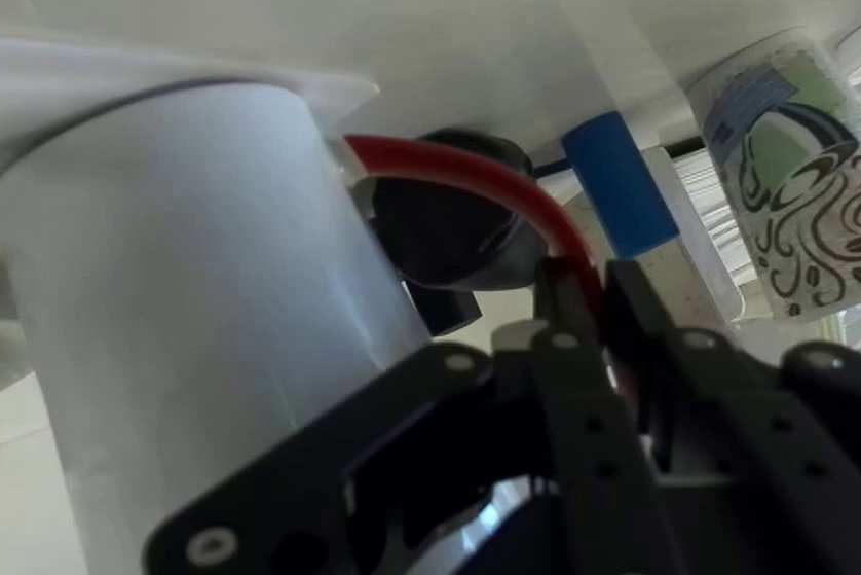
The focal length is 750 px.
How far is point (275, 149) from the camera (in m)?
0.161
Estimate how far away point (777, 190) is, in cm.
31.6
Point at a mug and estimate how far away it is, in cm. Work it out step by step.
Position in the image: (185, 287)
Opposite edges: (40, 385), (359, 216)
Size in the image = √((359 − 40)² + (385 − 216)²) = 361 px
Actual size ≈ 7.1 cm
Depth = focal length × actual size / size in the image = 750 × 7.1 / 361 = 14.8 cm
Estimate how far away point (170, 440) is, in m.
0.133
